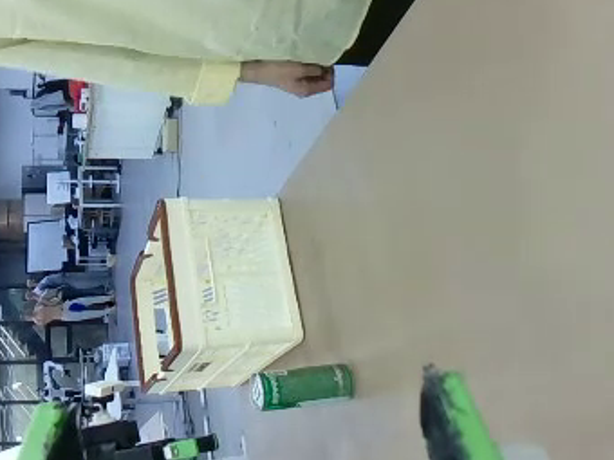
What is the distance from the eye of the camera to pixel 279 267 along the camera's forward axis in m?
1.035

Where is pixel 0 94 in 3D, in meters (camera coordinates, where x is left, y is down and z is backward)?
(2.517, -1.120, -4.888)

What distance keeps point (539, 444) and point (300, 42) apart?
1.863 ft

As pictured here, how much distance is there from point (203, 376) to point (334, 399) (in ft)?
1.054

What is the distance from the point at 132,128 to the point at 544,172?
182.39 inches

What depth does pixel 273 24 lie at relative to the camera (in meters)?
0.789

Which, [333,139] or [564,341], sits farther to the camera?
[333,139]

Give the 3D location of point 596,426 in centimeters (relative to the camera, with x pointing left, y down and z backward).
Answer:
(-23.5, 15.8, -47.3)

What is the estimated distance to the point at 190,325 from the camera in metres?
0.936

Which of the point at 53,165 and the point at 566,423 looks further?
the point at 53,165

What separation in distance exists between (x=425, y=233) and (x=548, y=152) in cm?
20.3

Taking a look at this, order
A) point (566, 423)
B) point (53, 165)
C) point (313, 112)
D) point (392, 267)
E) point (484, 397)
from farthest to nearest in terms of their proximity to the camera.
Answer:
point (53, 165)
point (313, 112)
point (392, 267)
point (484, 397)
point (566, 423)

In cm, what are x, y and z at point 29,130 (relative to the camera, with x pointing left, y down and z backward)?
(227.6, -81.8, -498.7)

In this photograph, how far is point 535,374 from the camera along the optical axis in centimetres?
54.2

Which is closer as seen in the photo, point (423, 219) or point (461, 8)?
point (461, 8)

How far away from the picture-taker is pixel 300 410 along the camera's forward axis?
1.018 meters

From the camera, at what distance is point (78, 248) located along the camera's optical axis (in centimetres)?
514.8

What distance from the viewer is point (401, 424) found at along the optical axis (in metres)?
0.747

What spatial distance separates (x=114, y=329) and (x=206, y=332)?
15.192 feet

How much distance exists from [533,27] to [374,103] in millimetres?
283

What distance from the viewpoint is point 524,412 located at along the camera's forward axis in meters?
0.554

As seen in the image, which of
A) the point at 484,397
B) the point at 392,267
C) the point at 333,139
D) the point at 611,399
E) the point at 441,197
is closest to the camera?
the point at 611,399

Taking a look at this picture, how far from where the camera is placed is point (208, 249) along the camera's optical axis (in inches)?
39.28
